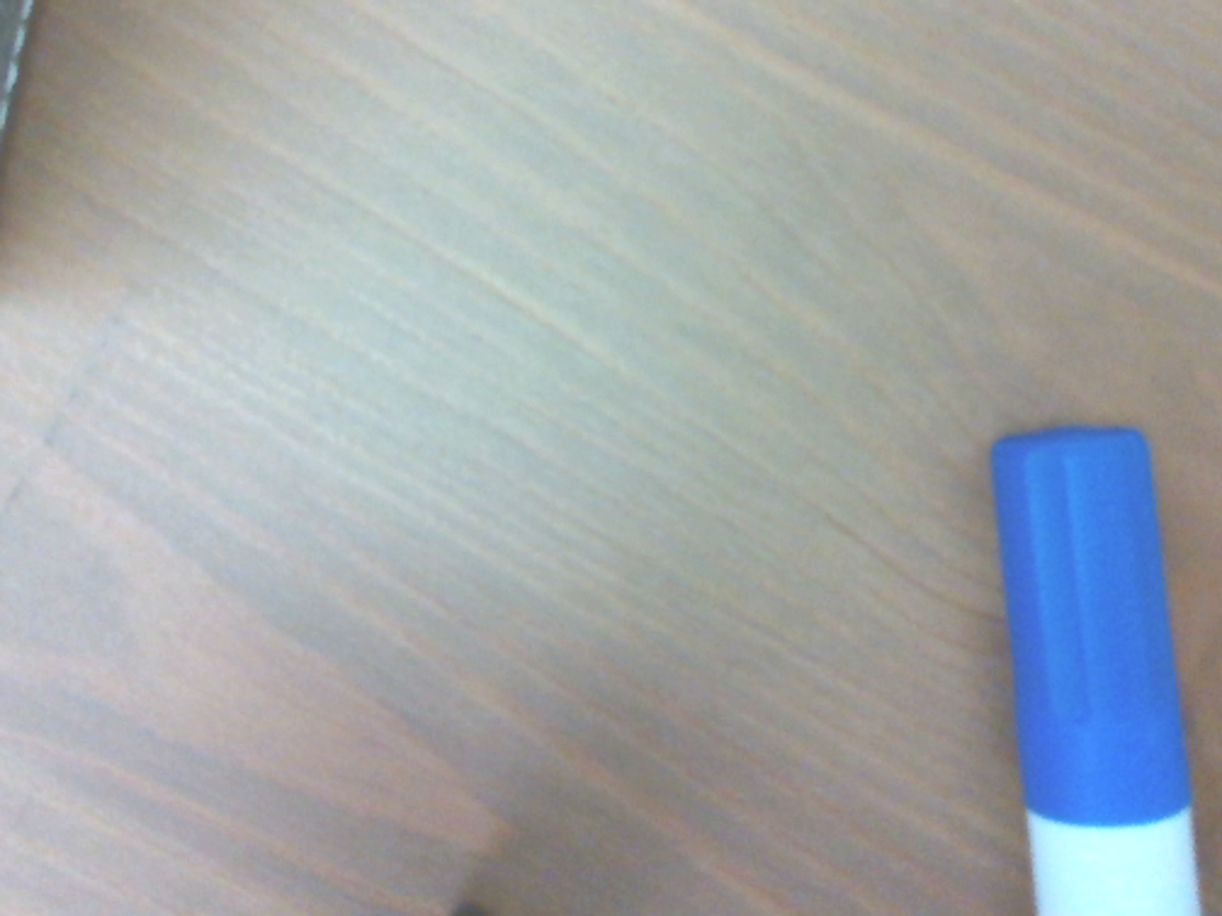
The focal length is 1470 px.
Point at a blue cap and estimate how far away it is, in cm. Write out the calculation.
Pixel: (1089, 652)
Opposite edges: (1067, 429), (1111, 825)
Size in pixels = sqrt((1111 - 1067)^2 + (825 - 429)^2) = 398 px
Physical size ≈ 3.7 cm
Distance = focal length * physical size / size in pixels = 1470 * 3.7 / 398 = 13.7 cm
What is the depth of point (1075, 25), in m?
0.155
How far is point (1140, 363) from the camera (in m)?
0.155
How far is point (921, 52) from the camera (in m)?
0.154
